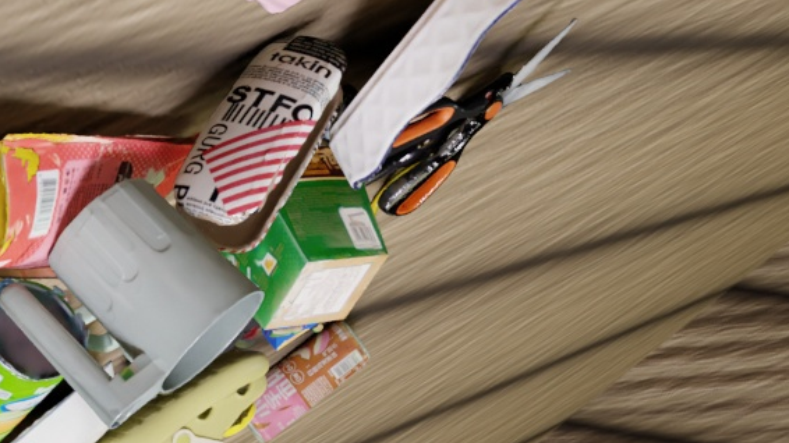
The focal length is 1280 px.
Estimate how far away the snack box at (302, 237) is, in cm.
96.1
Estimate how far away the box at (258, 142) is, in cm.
82.4
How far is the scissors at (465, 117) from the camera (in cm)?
107.4
